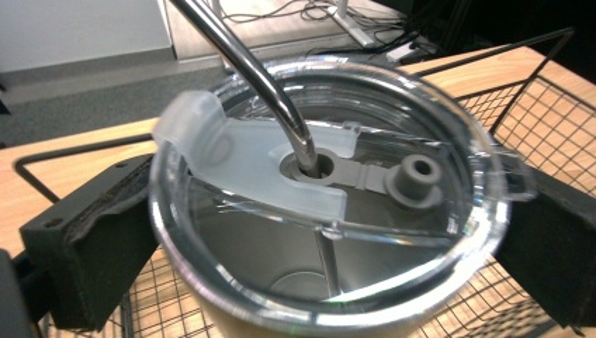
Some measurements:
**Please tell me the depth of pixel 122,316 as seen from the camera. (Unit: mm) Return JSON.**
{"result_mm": 202}

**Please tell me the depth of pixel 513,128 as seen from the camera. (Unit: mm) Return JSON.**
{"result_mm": 332}

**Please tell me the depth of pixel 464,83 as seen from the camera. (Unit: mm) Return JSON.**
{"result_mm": 389}

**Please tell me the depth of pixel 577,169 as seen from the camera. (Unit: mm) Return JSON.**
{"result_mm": 293}

